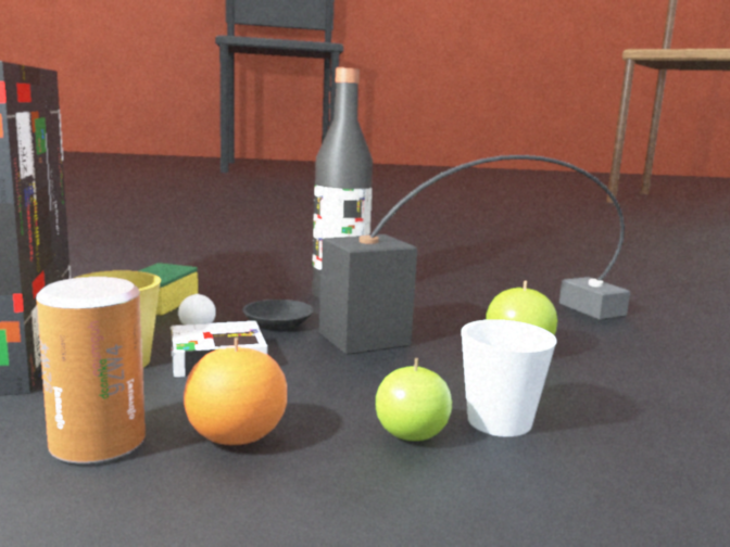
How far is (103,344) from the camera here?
0.46m

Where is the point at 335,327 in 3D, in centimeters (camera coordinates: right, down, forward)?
(-3.2, 5.8, 72.3)

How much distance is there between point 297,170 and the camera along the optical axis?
255.9 cm

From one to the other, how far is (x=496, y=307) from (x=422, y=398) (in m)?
0.24

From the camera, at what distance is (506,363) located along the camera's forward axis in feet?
1.70

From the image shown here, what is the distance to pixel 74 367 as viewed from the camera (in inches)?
17.89

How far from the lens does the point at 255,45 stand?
2273 millimetres

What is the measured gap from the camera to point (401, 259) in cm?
70.6

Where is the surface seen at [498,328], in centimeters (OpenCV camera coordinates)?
(11.8, 4.8, 58.4)

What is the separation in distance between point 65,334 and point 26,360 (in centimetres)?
15.9

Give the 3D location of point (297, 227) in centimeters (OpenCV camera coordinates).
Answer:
(-14.2, -9.7, 141.0)

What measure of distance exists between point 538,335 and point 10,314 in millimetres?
444

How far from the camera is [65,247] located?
2.419ft

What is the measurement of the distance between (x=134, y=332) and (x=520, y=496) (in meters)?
0.29

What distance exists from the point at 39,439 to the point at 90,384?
92 mm

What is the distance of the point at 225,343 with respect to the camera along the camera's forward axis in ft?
2.13

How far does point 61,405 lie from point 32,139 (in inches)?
10.47

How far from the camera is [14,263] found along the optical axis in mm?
555

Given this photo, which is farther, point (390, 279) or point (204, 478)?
point (390, 279)
